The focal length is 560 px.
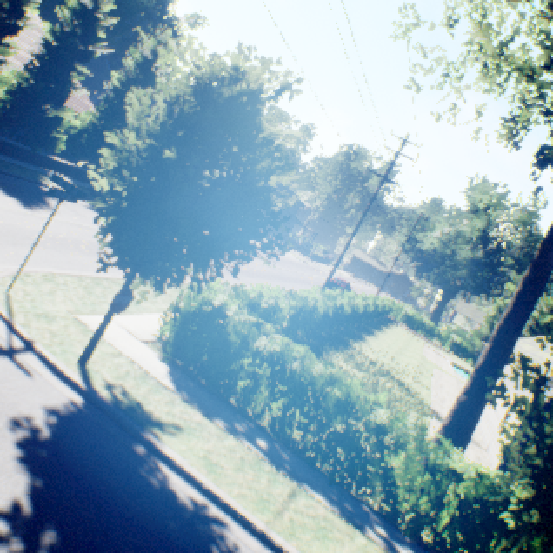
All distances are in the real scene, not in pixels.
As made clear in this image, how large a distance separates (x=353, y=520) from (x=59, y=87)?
2450 cm

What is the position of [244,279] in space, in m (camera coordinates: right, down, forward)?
(-1.80, -0.12, 31.53)

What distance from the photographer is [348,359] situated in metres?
25.6

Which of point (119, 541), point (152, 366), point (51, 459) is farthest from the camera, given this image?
point (152, 366)

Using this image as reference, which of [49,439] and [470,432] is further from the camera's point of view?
[470,432]

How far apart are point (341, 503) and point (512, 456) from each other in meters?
3.35

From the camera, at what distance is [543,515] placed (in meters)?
7.97

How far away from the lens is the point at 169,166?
9395 millimetres

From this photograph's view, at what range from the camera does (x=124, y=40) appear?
240ft

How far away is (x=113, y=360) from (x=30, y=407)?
282 cm

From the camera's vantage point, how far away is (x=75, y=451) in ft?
26.2

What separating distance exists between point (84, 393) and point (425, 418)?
643 inches

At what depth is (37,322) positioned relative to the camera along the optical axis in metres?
10.8

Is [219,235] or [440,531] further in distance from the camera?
[440,531]

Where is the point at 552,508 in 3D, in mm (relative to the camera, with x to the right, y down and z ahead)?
(3709, 3014, 8128)

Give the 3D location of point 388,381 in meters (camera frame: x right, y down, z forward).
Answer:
(4.94, 4.36, 25.66)

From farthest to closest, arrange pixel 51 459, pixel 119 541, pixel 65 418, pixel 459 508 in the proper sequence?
pixel 459 508
pixel 65 418
pixel 51 459
pixel 119 541

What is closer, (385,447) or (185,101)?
(185,101)

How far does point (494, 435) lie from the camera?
23.1 metres

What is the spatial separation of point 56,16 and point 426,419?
70305mm

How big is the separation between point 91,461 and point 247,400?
4.36 metres

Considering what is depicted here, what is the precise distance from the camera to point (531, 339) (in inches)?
1371

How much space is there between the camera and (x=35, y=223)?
17.9 m
